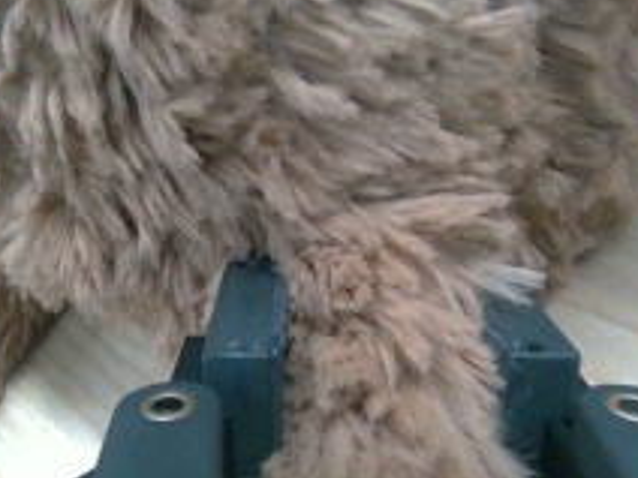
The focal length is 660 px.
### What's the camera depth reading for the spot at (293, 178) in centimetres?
around 8.4cm

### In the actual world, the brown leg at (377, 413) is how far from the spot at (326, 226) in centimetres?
around 2.5cm

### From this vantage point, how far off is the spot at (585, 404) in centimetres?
around 7.1cm

